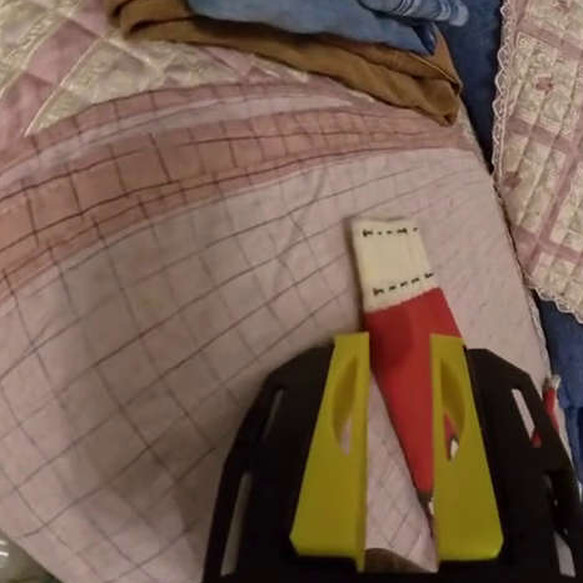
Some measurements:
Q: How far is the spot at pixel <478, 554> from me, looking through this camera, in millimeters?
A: about 47 mm
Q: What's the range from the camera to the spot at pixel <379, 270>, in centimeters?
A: about 24.5 cm
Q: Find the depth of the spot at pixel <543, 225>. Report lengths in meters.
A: about 0.514 m
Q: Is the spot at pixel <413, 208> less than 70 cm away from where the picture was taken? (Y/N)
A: Y
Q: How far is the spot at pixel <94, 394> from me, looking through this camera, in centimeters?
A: about 13.4 cm
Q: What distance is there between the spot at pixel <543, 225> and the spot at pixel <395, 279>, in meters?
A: about 0.460 m
